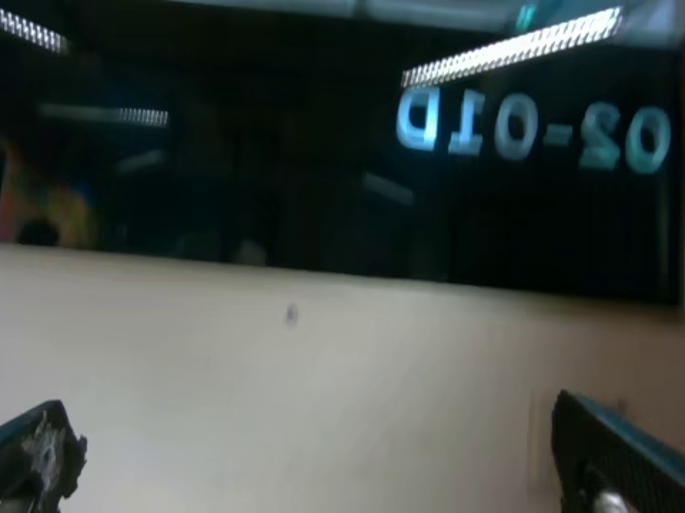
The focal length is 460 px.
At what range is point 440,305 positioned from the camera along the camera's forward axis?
2.217 ft

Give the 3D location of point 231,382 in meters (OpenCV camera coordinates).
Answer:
(-0.154, 0.176, 0.631)

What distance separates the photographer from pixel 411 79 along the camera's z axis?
724mm

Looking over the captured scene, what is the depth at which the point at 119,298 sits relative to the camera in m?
0.628

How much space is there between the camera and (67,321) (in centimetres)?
61.5

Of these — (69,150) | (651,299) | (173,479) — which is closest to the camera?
(173,479)

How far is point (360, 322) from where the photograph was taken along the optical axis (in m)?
0.661

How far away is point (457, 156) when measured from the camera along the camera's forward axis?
724 mm

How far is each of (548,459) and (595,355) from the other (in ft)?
0.521

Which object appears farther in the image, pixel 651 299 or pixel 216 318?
pixel 651 299

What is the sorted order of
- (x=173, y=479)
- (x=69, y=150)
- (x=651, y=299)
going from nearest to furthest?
(x=173, y=479) → (x=69, y=150) → (x=651, y=299)

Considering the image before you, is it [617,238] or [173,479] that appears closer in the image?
[173,479]

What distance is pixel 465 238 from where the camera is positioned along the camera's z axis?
2.345 ft

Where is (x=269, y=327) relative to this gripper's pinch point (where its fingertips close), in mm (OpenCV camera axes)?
(-94, 65, 552)

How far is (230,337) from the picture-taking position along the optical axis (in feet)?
2.096

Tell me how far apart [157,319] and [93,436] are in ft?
0.594

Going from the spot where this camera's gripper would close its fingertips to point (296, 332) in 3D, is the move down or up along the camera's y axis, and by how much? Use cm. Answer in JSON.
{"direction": "down", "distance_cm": 7.3}

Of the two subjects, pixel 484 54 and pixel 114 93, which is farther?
pixel 484 54

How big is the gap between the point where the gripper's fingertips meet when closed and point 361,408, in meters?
0.578

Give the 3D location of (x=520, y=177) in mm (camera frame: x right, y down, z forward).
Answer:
(267, -120, 732)

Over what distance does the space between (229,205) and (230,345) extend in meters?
0.206

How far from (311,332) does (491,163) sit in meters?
0.374

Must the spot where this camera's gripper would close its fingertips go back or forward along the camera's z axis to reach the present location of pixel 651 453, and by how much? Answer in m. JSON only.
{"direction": "back", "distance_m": 0.020}

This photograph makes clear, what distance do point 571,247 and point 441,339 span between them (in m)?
0.250

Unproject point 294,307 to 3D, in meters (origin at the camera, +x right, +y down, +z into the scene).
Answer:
(-0.069, 0.072, 0.654)

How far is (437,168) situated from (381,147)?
0.296ft

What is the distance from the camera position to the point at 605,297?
2.332 feet
